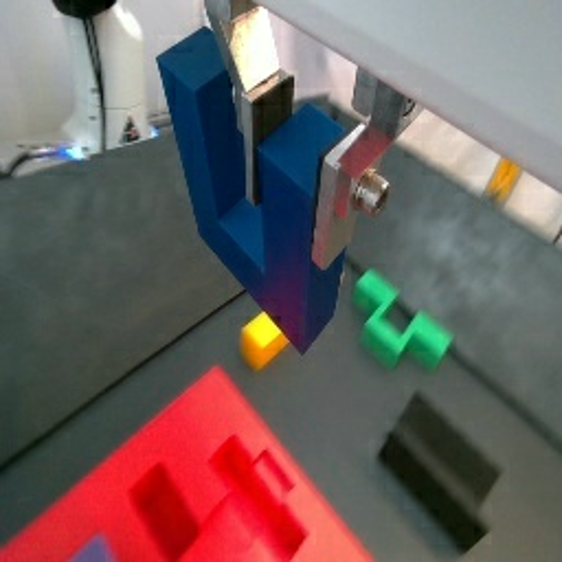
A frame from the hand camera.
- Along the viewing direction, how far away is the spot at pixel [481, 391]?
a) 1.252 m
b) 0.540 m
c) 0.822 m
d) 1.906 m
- b
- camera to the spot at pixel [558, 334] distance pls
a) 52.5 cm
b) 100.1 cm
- a
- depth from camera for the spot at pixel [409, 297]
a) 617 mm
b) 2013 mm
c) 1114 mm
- a
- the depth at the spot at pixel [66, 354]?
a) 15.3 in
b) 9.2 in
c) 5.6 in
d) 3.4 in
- a
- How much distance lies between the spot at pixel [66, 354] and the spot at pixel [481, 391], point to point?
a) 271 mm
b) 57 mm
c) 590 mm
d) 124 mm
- c
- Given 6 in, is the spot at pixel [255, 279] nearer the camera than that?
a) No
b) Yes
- a
